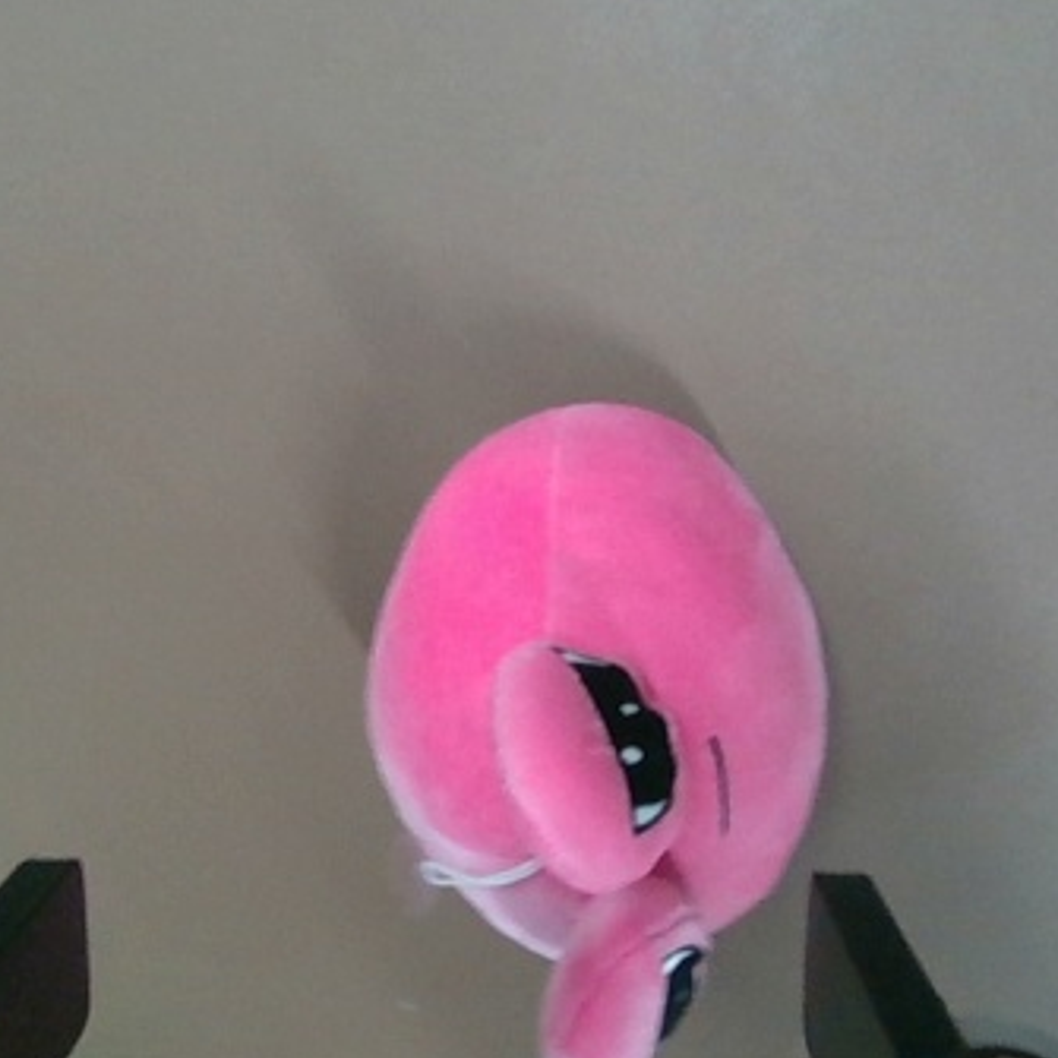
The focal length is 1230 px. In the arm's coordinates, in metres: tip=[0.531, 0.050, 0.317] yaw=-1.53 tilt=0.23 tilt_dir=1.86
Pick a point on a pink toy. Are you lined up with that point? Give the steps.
Pink toy: at (595, 674)
Going straight down, the gripper lands at: (634, 612)
Offset right in the image ≈ -0.006 m
Offset up in the image ≈ -0.009 m
Image right, in the arm's axes = (cos(yaw), sin(yaw)) = (cos(-1.53), sin(-1.53)) = (0.041, -0.999)
Image up, in the arm's axes = (-sin(yaw), cos(yaw)) = (0.999, 0.041)
Move = offset right · image right + offset up · image up = -0.006 · (0.041, -0.999) + (-0.009) · (0.999, 0.041) = (-0.009, 0.006) m
Goal = tip + move = (0.531, 0.050) + (-0.009, 0.006) = (0.522, 0.056) m
Length of the move = √((-0.009)² + 0.006²) = 0.011 m
Lined up (within 0.02 m)? 0.011 < 0.02, so yes
